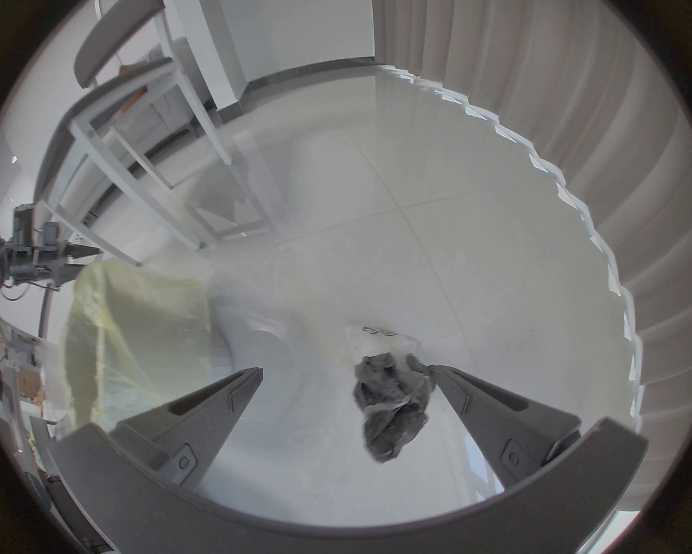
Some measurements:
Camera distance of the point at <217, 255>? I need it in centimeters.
It's about 36.8 cm away.
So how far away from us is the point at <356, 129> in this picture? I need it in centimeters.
About 52.6 cm.
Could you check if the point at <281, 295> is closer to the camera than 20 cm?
No.
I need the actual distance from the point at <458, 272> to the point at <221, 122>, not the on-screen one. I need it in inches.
The distance is about 50.2 in.
